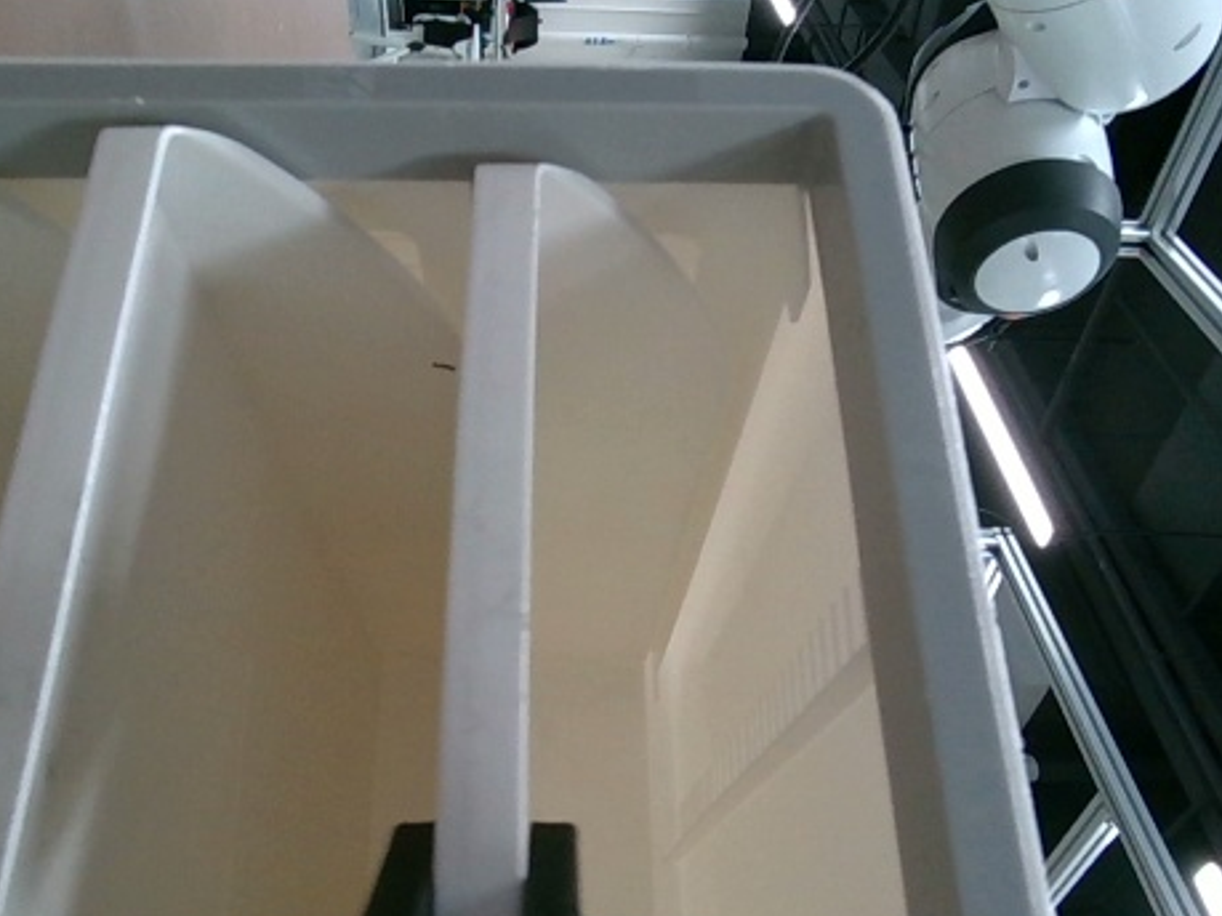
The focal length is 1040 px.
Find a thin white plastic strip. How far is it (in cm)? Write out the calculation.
Pixel: (477, 840)
Endpoints: (447, 641), (529, 644)
Apparent size = √((529 − 447)² + (644 − 641)²) = 82 px
True size ≈ 1.2 cm
Depth = focal length × true size / apparent size = 1040 × 1.2 / 82 = 15.2 cm
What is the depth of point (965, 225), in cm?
53.9
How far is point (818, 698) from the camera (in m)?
0.21
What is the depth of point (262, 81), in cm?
19.0
